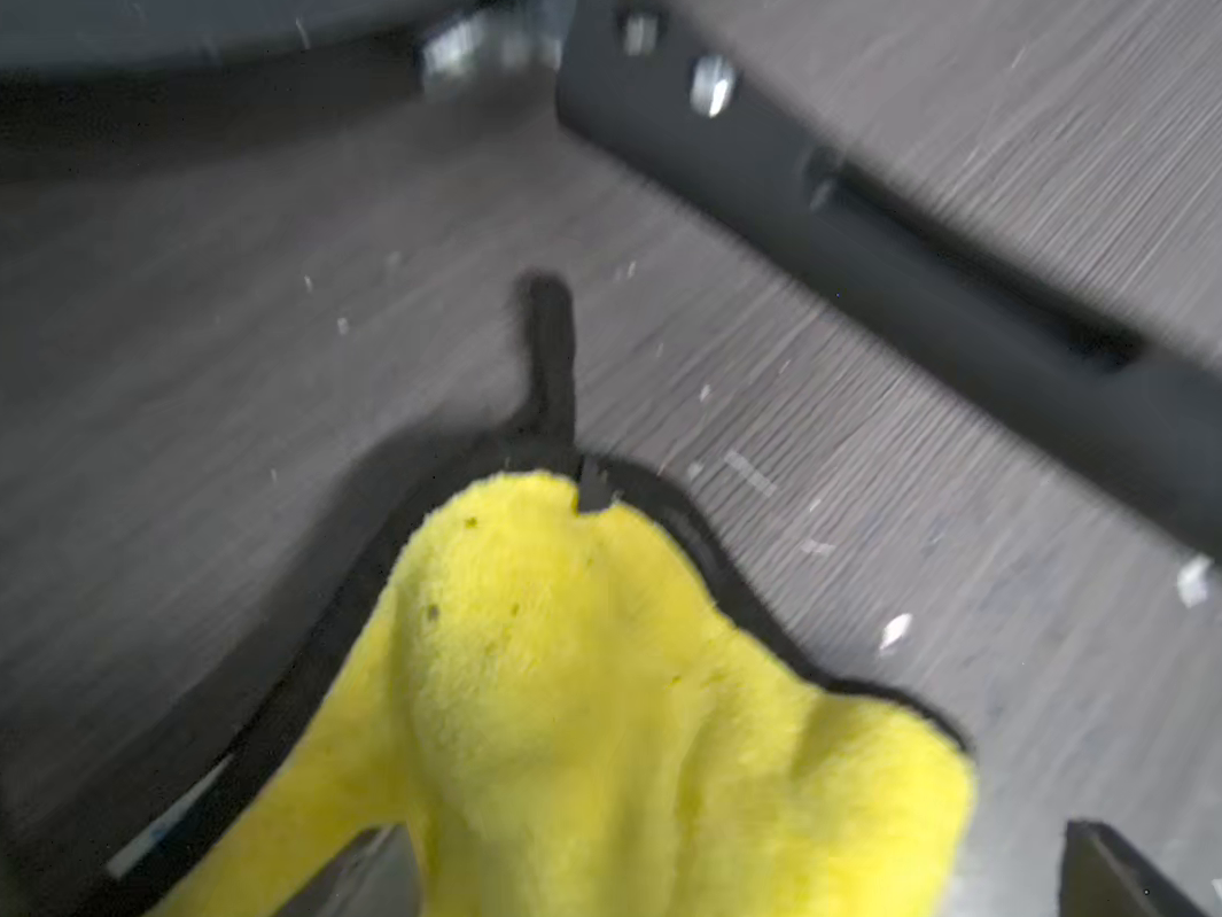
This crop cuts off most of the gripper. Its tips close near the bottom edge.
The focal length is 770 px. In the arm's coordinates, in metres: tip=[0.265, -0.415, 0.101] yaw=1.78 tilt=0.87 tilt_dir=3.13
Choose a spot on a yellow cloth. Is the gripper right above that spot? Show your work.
Yellow cloth: at (680, 823)
Spot straight below the gripper: (646, 834)
Gap right in the image ≈ 0.007 m
Gap up in the image ≈ 0.001 m
Image right, in the arm's axes = (cos(yaw), sin(yaw)) = (cos(1.78), sin(1.78)) = (-0.208, 0.978)
Image up, in the arm's axes = (-sin(yaw), cos(yaw)) = (-0.978, -0.208)
Move = gap right * image right + gap up * image up = 0.007 * (-0.208, 0.978) + 0.001 * (-0.978, -0.208) = (-0.002, 0.007) m
Target = tip + move = (0.265, -0.415) + (-0.002, 0.007) = (0.263, -0.408) m
Distance to move = sqrt((-0.002)^2 + 0.007^2) = 0.007 m
Lined up (within 0.02 m)? 0.007 < 0.02, so yes
